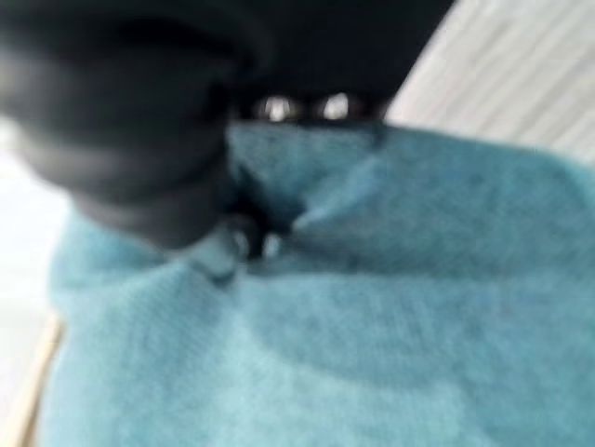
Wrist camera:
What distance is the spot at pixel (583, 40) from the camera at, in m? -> 0.214
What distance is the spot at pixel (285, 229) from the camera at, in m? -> 0.096
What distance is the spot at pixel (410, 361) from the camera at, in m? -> 0.071
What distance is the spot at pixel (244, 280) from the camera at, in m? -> 0.086
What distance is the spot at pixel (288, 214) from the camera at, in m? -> 0.094
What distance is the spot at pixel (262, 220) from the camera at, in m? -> 0.097
